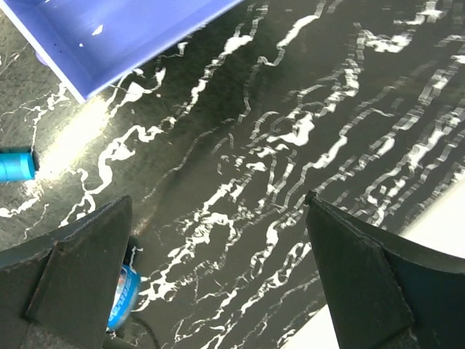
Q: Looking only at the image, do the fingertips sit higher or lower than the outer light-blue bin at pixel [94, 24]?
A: lower
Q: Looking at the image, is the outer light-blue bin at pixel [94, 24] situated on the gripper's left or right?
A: left
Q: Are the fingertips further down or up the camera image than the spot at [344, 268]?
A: up
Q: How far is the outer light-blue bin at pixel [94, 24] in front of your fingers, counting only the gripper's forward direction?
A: ~18.0 cm
